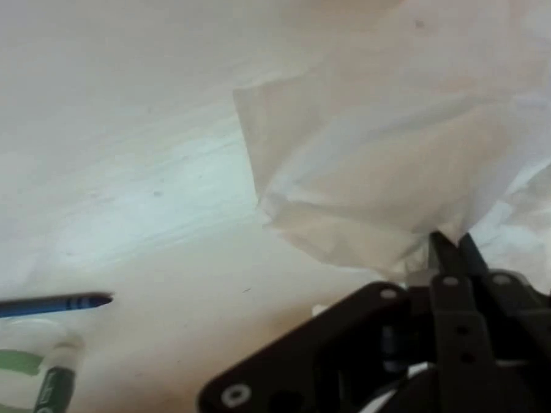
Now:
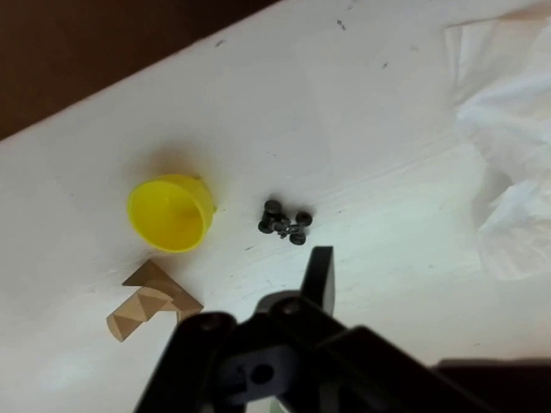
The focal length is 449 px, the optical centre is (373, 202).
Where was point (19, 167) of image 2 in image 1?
out of view
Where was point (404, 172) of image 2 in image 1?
[82, 59]
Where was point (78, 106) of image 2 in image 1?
out of view
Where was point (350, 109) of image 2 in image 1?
out of view
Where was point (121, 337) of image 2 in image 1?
out of view
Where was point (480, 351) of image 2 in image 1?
[257, 300]
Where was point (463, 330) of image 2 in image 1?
[229, 277]
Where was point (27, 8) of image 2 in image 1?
out of view
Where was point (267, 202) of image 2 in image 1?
out of view
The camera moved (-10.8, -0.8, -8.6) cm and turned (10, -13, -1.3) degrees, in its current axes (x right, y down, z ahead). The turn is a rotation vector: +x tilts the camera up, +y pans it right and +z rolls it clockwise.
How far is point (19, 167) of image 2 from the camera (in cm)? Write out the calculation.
Match in image 1: out of view, so can't triangulate
Depth ≈ 37.0 cm
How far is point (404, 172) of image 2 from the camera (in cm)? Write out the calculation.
Match in image 1: (82, 59)
Lens distortion: small
Without the rotation = (82, 59) rotated by (-10, 13, 1.3) degrees = (220, 148)
Disparity in x = 220 - 404 = -184 px
Pixels from centre = 220 - 373 = -153 px
Depth = (focal length × move right - pixels from centre × move ahead) / disparity = (449 × (-10.8) - (-153) × (-8.6)) / (-184) = (-4849.2 - 1315.8) / (-184) = -6165 / (-184) = 33.5 cm
